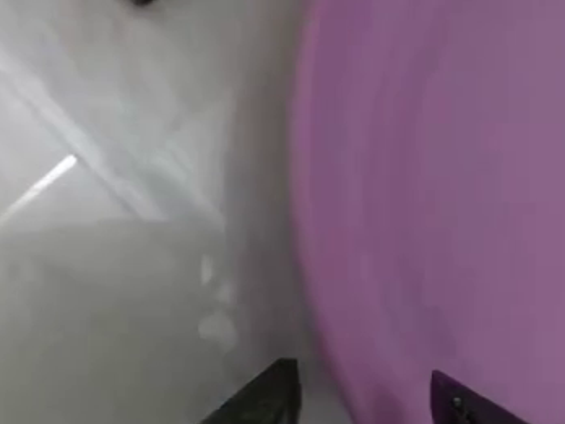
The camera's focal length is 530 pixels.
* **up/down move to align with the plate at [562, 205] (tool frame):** Up by 29 millimetres.
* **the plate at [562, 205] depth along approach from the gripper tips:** 33 millimetres.
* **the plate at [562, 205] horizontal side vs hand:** Right.
